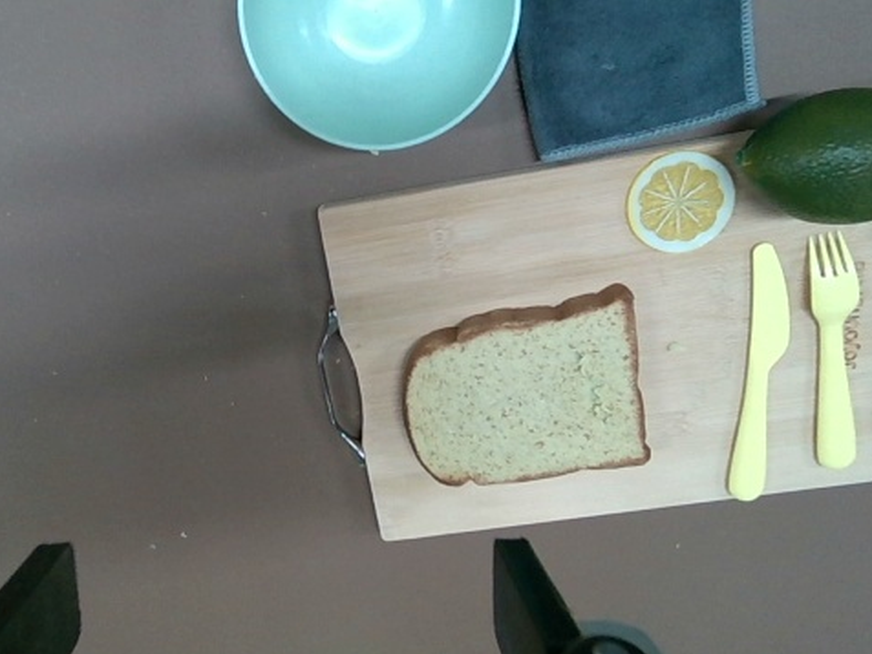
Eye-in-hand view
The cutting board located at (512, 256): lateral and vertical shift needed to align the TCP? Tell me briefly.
Approximately 119 millimeters to the right and 52 millimeters up.

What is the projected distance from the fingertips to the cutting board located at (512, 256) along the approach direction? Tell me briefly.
That'd be 258 millimeters.

